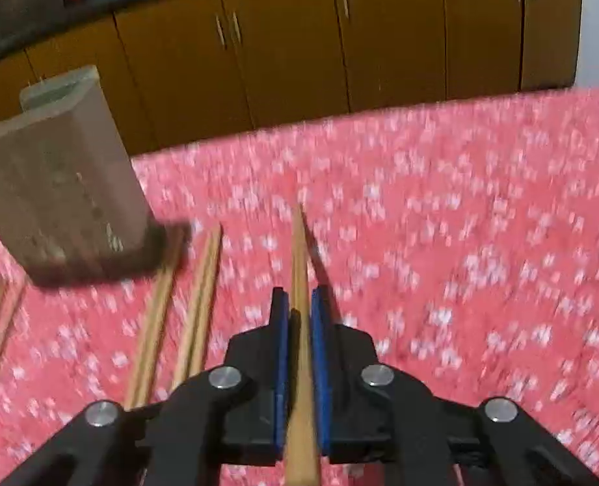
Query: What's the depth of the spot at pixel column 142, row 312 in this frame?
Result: ~10.2 in.
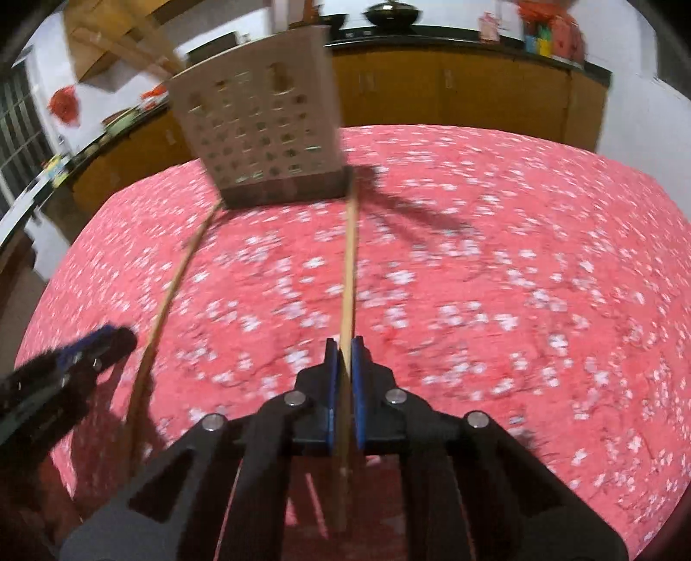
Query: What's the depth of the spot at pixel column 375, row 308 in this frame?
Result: ~5.7 in.
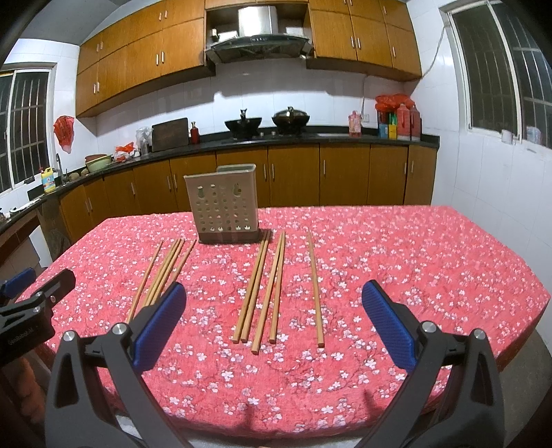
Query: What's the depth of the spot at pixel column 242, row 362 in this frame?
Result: ~7.4 in.
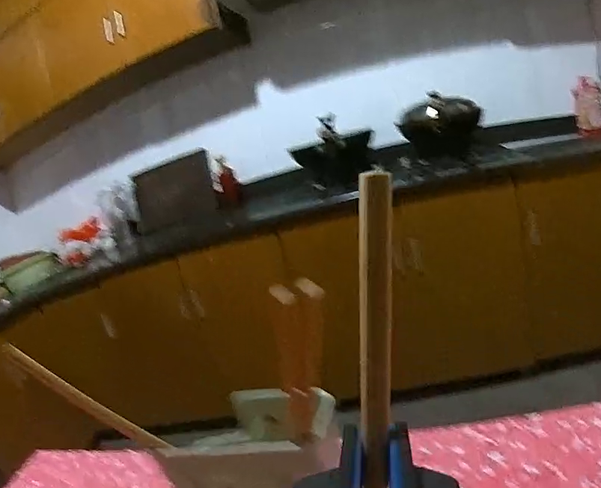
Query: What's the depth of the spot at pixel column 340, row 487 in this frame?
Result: ~3.3 in.
